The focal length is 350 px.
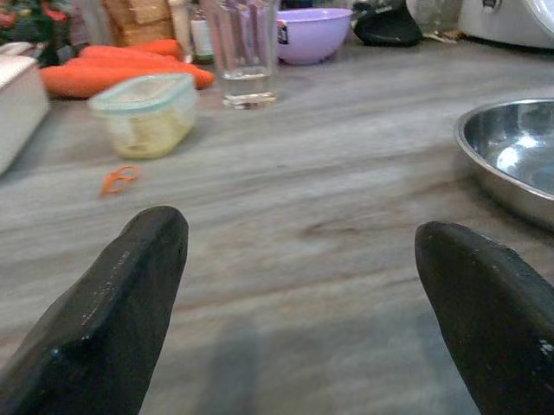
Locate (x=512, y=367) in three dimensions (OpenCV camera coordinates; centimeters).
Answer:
(4.1, 2.9, 6.2)

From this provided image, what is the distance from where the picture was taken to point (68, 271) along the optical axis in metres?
0.171

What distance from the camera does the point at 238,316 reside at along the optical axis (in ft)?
0.466

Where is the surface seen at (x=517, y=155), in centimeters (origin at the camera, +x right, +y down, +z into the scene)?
(14.4, -3.1, 21.2)

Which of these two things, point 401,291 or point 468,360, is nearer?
point 468,360

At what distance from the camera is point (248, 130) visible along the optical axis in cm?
30.6

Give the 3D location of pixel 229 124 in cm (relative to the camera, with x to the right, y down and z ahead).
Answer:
(-4.6, -7.5, 31.9)

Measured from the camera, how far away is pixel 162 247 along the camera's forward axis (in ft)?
0.266

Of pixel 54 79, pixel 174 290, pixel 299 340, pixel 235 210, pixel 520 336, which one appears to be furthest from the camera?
pixel 54 79

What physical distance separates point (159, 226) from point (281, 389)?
72 millimetres

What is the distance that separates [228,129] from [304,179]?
113 mm

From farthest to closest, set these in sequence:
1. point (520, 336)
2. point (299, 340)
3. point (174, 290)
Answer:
point (299, 340) > point (174, 290) > point (520, 336)

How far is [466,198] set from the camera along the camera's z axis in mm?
197

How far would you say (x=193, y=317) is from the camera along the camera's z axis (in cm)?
14.3

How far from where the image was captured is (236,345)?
0.131m

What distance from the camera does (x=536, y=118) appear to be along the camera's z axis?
219mm

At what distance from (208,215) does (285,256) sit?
2.29 inches

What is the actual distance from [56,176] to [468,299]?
0.277 meters

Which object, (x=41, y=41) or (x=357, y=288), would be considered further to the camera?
(x=41, y=41)

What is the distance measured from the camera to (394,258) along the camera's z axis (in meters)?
0.163

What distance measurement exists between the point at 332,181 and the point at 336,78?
24.5cm

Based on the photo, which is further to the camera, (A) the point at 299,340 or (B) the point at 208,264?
(B) the point at 208,264

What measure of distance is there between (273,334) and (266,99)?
27.7 cm
